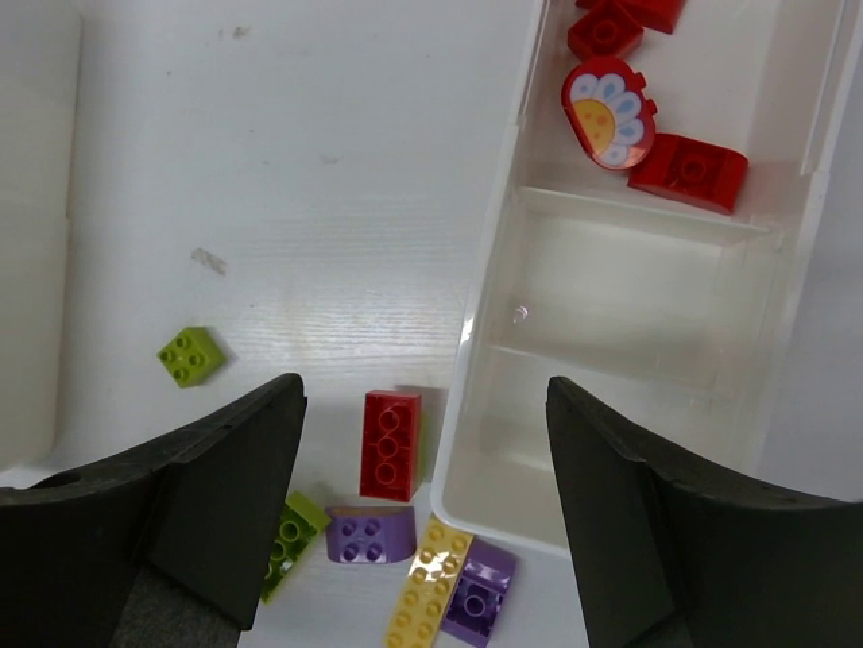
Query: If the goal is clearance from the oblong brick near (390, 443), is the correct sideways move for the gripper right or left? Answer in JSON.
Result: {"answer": "right"}
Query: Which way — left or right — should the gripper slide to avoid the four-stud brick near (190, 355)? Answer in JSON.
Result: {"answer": "right"}
